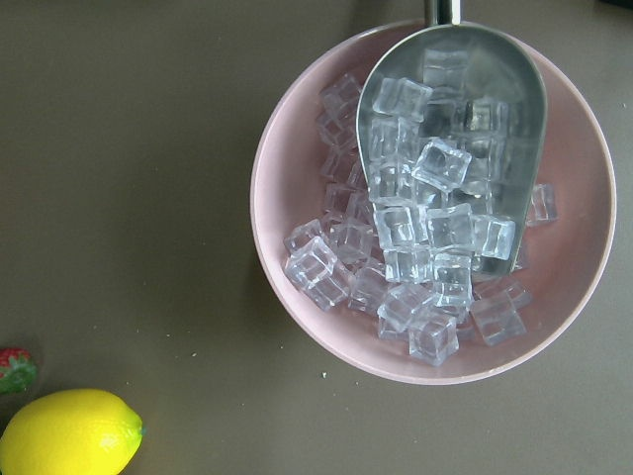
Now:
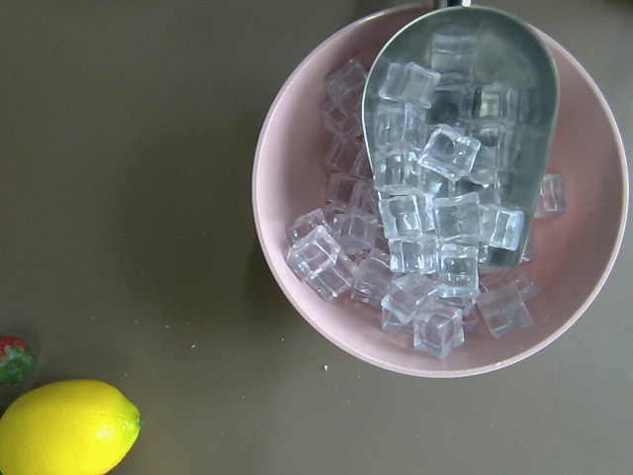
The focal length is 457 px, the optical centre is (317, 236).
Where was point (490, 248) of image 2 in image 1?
[482, 258]
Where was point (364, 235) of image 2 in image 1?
[360, 244]
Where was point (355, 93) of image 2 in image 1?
[350, 107]
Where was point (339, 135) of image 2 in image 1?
[335, 147]
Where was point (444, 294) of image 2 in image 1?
[438, 303]
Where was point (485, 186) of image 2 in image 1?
[477, 197]
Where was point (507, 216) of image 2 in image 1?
[499, 226]
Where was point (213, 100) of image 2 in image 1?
[211, 113]
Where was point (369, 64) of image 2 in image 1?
[363, 79]
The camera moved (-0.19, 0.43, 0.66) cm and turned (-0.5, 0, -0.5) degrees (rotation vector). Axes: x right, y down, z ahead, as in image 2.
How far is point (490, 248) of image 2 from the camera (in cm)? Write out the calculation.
In image 1: (482, 258)
Lens distortion: small
With the camera's turn undone = (482, 258) rotated by (0.5, 0, 0.5) degrees = (482, 255)
Shift in x = 482 - 490 = -8 px, too small to triangulate
Estimated depth ≈ 25.9 cm
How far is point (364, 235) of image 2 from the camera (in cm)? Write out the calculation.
In image 1: (360, 244)
Lens distortion: small
With the camera's turn undone = (360, 244) rotated by (0.5, 0, 0.5) degrees = (360, 240)
Shift in y = 240 - 235 = 5 px, too small to triangulate
Estimated depth ≈ 28.5 cm
